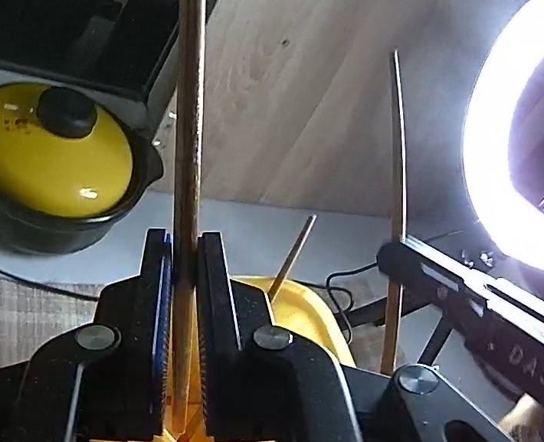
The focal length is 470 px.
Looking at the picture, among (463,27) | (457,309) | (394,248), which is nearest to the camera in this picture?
(457,309)

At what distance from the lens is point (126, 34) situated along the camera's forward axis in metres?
0.48

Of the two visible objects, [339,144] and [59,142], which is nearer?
[59,142]

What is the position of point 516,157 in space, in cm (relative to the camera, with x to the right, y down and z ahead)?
(18.6, -3.8, 32.1)

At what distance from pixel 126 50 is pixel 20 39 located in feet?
0.41

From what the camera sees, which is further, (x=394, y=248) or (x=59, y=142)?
(x=59, y=142)

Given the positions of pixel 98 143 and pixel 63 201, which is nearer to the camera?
pixel 63 201

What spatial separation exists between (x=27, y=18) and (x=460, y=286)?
0.47m

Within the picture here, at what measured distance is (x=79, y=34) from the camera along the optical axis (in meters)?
0.45

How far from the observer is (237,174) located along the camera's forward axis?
542 mm

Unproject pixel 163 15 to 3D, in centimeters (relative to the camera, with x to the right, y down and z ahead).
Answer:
(-11.6, -22.6, 47.5)

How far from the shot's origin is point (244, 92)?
1.510 ft

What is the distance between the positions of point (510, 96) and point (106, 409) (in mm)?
313

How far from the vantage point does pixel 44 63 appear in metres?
0.46

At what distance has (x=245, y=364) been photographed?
8.3cm

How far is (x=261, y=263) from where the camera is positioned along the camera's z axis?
1.738 ft

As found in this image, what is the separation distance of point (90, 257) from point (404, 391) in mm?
369

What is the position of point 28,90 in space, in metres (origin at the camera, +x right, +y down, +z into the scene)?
(-0.198, -0.103, 0.338)

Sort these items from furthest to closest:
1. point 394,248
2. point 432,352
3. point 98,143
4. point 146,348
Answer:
point 432,352 > point 98,143 > point 394,248 > point 146,348

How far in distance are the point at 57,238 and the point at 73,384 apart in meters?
0.31

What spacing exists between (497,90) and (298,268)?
326 mm

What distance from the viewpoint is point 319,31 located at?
0.45 m

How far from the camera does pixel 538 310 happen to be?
0.21 m
